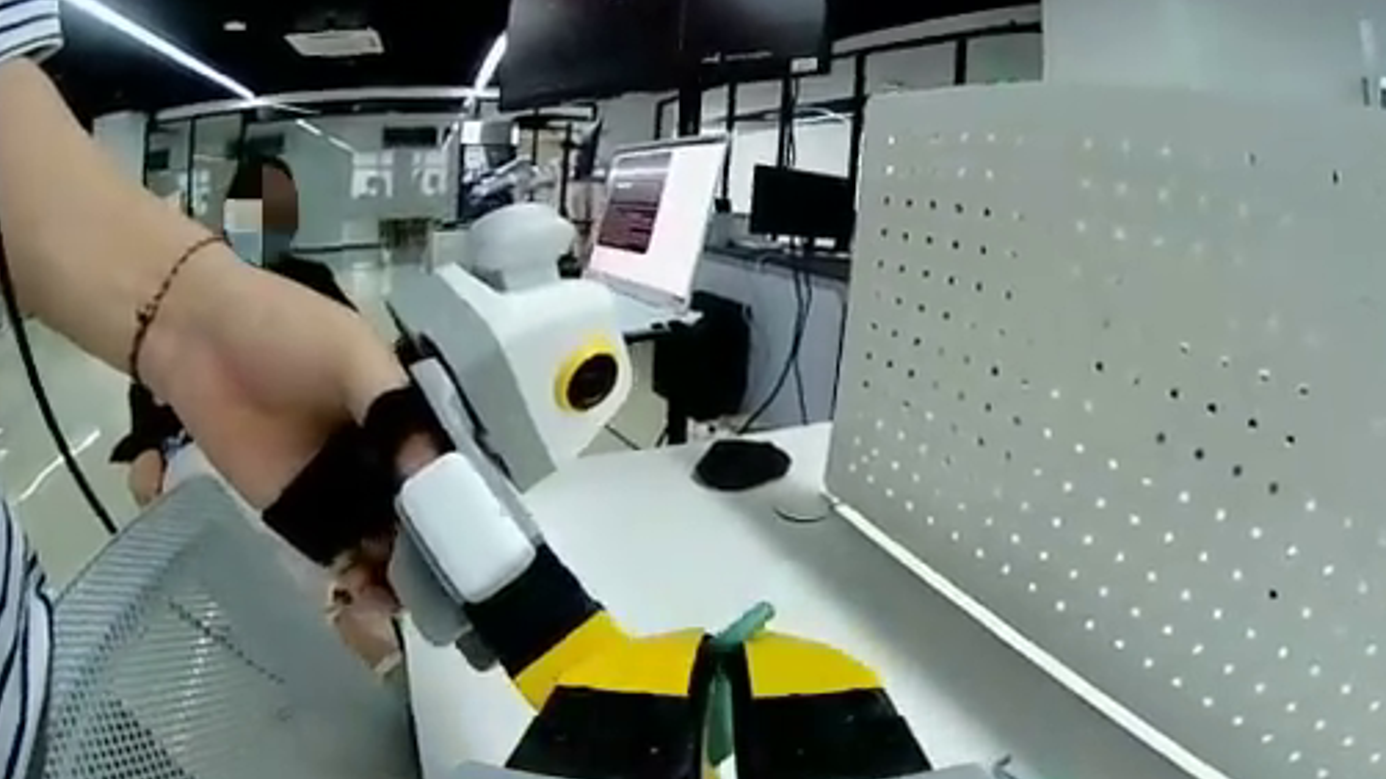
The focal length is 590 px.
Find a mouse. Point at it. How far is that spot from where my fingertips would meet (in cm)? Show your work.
Where the fingertips would meet: at (759, 593), depth ≈ 12.8 cm
Mouse: at (741, 465), depth ≈ 58.9 cm
Ahead = object depth − fingertip depth = 58.9 − 12.8 = 46.1 cm
Right of the fingertips ≈ 1.9 cm
Down from the fingertips ≈ 5.7 cm
Total distance = √(ahead² + right² + down²) = √(46.1² + 1.9² + 5.7²) = 46.5 cm
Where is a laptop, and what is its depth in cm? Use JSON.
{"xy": [655, 214], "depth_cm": 84.0}
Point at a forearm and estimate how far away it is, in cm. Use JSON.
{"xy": [208, 327], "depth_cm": 14.6}
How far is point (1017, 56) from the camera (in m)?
3.091
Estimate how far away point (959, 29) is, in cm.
336.4
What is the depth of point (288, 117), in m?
4.277
